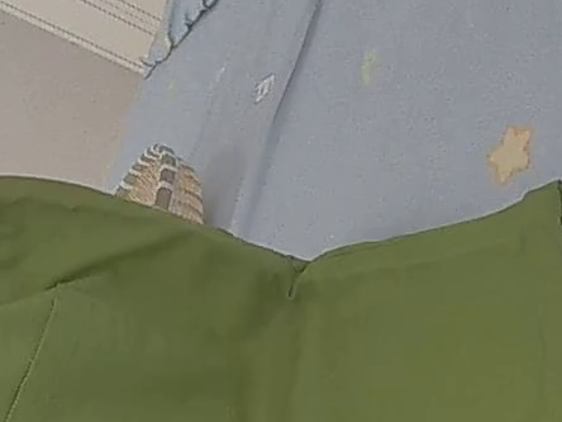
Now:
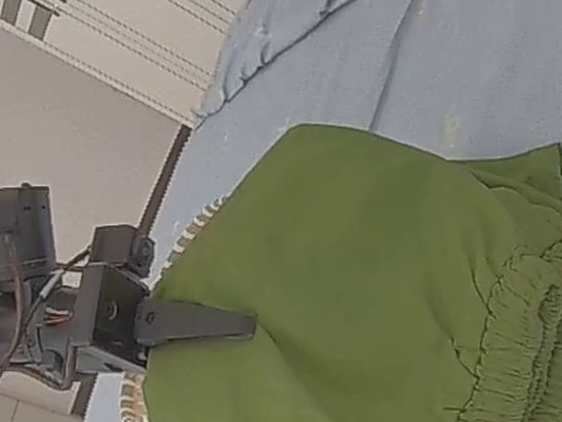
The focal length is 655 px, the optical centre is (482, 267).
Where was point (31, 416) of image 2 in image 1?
hidden
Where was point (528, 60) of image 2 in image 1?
out of view
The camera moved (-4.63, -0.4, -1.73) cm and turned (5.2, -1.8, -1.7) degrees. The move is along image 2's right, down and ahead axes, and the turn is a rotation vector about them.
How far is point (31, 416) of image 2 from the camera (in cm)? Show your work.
Match in image 1: hidden, so can't triangulate
Estimated depth ≈ 284.0 cm
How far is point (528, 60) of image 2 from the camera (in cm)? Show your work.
Match in image 1: out of view, so can't triangulate
Estimated depth ≈ 51.7 cm
